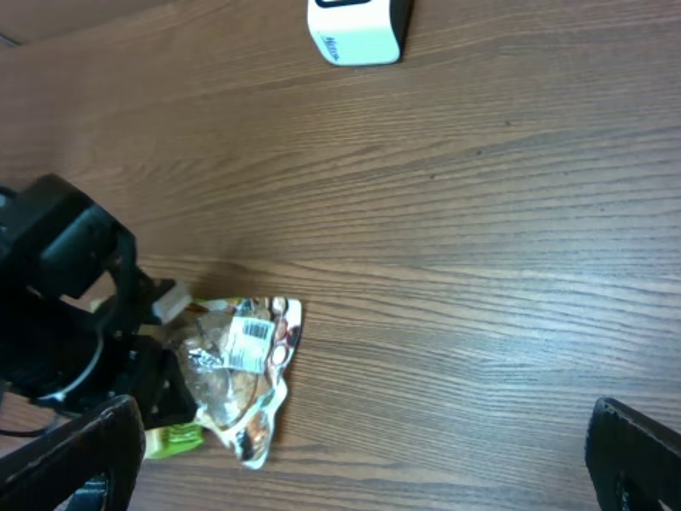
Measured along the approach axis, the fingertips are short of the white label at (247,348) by 296 mm.
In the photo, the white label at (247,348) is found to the left of the gripper.
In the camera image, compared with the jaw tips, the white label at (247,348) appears higher.
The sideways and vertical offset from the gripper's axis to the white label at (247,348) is 113 mm to the left and 199 mm down.
